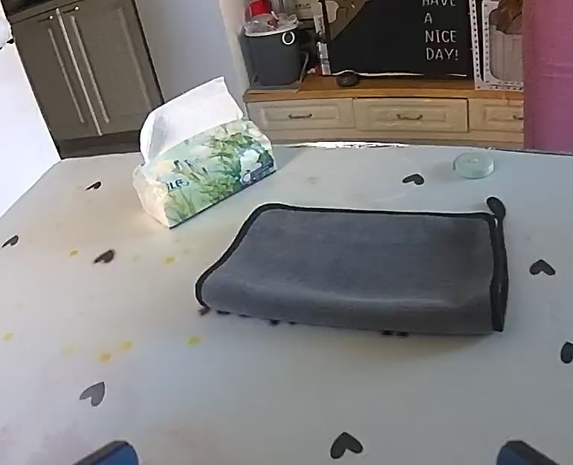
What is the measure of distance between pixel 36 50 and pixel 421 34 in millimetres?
1967

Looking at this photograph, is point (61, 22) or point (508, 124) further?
point (61, 22)

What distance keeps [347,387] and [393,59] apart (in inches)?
78.60

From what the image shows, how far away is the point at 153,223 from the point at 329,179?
0.788ft

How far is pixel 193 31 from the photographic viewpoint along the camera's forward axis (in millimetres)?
2329

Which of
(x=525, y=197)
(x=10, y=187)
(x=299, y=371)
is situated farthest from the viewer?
(x=10, y=187)

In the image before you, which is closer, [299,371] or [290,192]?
[299,371]

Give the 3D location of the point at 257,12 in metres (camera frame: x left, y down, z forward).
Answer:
(0.141, -1.010, 2.394)

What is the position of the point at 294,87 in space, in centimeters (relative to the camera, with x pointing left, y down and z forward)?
(-3.1, -65.0, 241.0)

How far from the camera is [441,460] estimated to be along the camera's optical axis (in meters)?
0.370

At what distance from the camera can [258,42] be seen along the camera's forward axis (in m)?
2.350

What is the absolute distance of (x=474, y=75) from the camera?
2.059 meters

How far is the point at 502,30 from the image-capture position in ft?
6.208

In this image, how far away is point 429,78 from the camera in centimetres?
220.9

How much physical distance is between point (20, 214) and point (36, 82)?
7.611ft

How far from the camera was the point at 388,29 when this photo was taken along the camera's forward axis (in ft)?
7.012

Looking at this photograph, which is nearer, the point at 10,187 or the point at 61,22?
the point at 10,187

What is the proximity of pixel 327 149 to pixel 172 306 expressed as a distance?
34.6cm

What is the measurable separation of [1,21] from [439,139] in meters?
1.720

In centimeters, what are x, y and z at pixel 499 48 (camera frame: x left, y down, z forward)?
(-80.3, -73.3, 194.5)

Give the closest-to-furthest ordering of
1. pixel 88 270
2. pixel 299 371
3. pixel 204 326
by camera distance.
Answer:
pixel 299 371 → pixel 204 326 → pixel 88 270

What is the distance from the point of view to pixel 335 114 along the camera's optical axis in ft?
7.700

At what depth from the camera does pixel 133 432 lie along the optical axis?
0.449 metres
